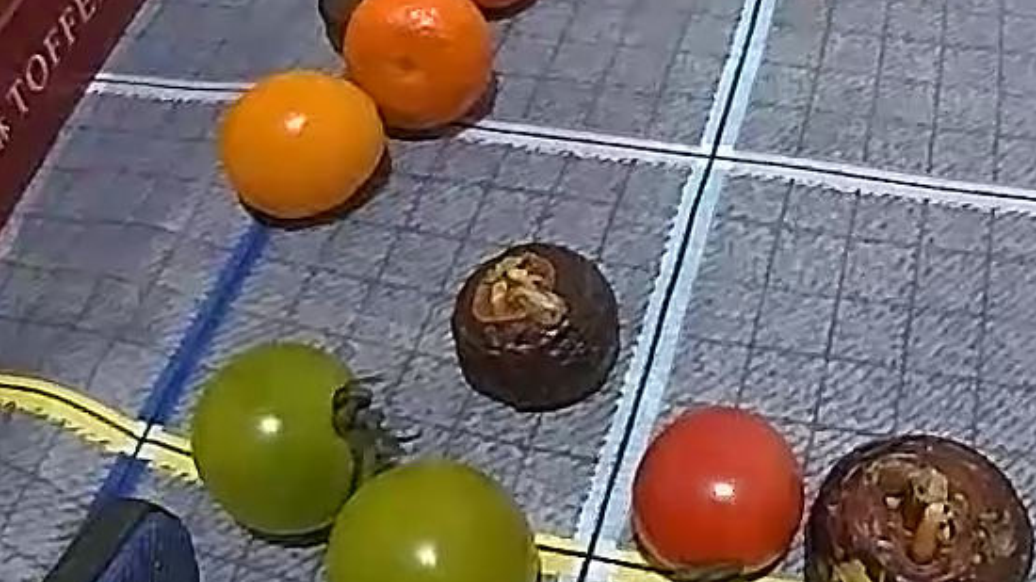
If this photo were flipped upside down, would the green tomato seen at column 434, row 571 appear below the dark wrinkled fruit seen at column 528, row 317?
no
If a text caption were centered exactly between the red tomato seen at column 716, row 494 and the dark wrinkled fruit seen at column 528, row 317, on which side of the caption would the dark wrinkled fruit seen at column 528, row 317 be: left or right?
left
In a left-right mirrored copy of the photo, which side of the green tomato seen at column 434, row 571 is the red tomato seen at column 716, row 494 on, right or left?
left
